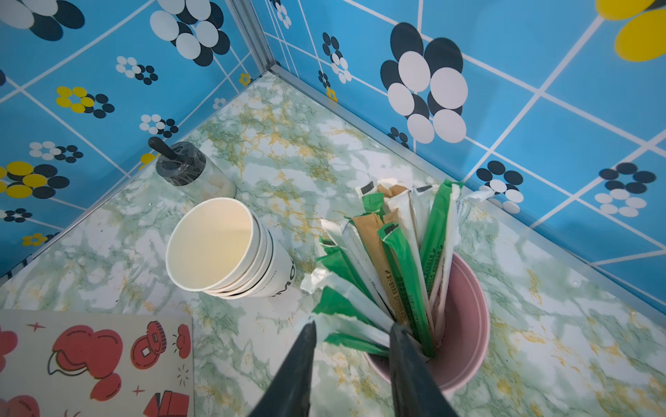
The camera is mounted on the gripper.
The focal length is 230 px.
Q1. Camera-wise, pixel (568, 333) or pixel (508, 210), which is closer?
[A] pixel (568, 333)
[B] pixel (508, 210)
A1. [A]

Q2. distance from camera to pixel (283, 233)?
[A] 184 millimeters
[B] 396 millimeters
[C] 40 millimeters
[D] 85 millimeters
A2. [B]

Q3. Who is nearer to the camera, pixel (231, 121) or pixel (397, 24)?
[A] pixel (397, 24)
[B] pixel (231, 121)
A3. [A]

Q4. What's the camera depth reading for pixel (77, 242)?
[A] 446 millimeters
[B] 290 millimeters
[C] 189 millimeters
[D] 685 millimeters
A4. [A]

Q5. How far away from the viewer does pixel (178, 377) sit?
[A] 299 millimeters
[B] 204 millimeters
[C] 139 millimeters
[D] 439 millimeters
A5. [A]

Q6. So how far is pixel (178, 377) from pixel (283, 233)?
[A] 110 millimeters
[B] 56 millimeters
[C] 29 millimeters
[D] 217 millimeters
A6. [D]

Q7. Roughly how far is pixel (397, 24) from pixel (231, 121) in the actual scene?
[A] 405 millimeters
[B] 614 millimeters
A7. [A]

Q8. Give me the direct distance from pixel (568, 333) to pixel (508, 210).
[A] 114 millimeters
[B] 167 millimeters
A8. [B]

